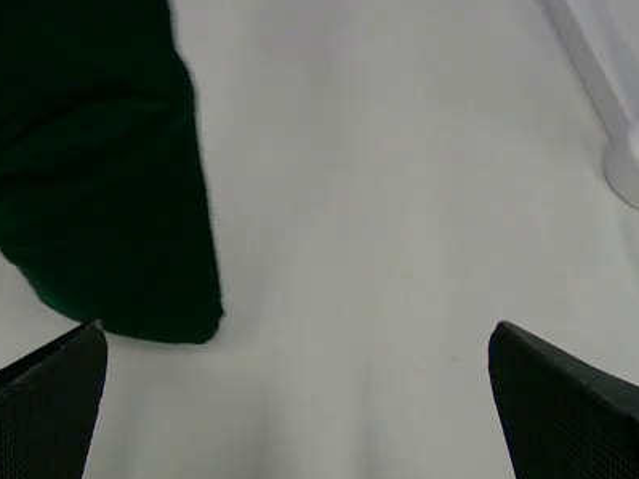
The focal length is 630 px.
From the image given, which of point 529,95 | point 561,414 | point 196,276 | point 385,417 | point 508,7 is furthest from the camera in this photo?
point 508,7

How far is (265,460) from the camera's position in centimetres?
25.0

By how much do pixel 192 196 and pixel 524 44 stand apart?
32.4cm

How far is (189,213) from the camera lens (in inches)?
8.14

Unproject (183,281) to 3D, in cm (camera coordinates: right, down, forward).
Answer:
(-5.0, 1.5, 22.9)

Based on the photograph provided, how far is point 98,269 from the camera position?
0.676 feet

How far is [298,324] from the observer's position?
11.40 inches

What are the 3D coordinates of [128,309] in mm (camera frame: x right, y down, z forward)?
(-71, 26, 233)

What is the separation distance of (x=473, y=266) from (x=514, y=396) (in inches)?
7.28

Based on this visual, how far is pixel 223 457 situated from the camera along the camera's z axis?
0.25m

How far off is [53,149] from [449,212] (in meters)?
0.23

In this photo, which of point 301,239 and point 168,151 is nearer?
point 168,151

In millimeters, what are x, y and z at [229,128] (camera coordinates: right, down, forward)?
(-51, -63, 361)

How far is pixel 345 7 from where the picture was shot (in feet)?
1.46

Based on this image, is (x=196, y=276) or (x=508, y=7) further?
(x=508, y=7)

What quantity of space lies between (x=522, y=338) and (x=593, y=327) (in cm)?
19.3

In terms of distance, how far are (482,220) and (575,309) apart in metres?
0.07

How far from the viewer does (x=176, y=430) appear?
9.99 inches

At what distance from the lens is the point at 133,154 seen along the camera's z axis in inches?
6.70

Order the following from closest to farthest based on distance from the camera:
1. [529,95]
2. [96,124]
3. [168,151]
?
[96,124] < [168,151] < [529,95]

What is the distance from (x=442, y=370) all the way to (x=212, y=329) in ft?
0.34

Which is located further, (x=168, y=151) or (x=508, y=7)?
(x=508, y=7)

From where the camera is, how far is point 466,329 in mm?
297
